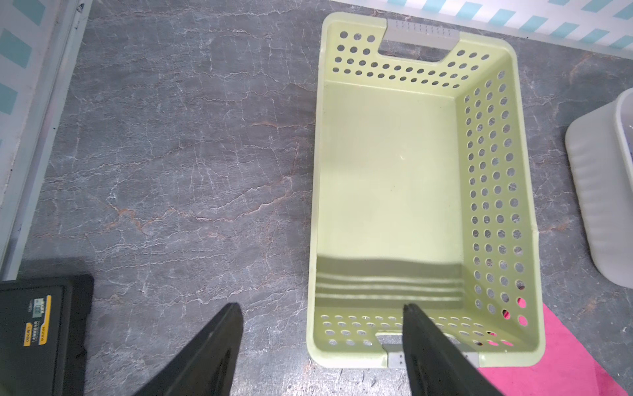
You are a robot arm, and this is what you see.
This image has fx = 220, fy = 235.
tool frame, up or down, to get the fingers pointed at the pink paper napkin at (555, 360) down
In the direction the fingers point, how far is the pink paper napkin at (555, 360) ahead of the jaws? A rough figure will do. 9 cm
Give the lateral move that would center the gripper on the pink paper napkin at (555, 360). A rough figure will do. right 29 cm
